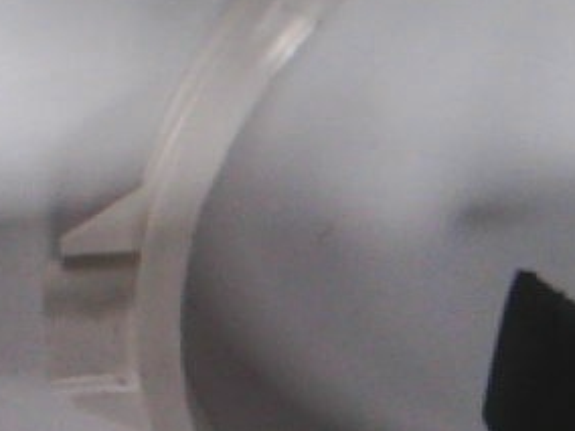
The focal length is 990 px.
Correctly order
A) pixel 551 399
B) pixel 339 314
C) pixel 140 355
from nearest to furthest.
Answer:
pixel 551 399
pixel 140 355
pixel 339 314

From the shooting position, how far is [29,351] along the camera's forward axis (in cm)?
14.7

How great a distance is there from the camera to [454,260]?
0.15 metres

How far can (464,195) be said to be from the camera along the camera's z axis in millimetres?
151

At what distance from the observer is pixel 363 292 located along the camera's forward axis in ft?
0.50

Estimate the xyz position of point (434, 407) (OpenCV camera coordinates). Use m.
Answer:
(0.022, 0.029, 0.160)

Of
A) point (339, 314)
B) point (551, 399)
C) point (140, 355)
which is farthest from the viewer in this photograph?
point (339, 314)

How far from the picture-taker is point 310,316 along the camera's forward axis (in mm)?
152

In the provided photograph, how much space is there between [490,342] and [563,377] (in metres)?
0.06

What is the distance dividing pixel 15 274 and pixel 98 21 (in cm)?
3.9

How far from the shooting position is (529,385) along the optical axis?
106 millimetres

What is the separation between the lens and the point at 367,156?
0.15m

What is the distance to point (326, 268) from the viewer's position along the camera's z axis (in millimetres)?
151

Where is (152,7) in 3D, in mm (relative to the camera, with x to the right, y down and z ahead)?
(-18, -29, 133)

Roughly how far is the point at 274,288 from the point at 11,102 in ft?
0.16

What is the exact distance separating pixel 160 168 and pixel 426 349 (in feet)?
0.16

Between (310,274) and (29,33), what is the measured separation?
0.178 ft

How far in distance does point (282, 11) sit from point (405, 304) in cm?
4.9

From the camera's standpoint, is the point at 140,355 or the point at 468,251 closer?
the point at 140,355

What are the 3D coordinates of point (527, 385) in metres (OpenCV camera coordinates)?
(0.024, 0.017, 0.107)

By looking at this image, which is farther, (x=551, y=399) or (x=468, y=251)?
(x=468, y=251)

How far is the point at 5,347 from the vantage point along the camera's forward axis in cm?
14.6

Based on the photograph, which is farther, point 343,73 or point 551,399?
point 343,73
